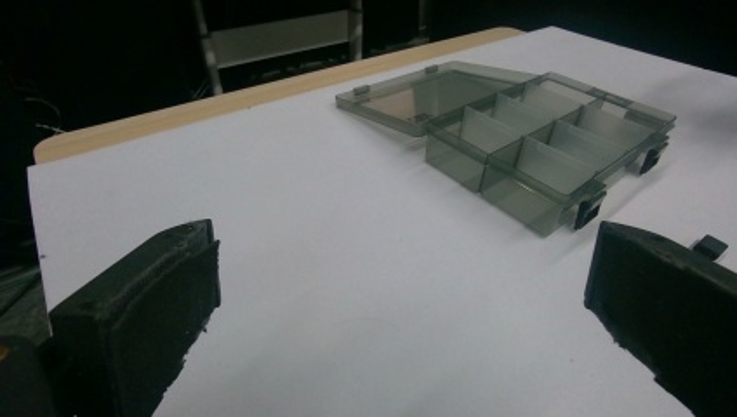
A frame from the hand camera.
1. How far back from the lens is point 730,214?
12.0in
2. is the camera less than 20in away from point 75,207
yep
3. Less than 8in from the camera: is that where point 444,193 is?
nope
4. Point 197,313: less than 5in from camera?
yep
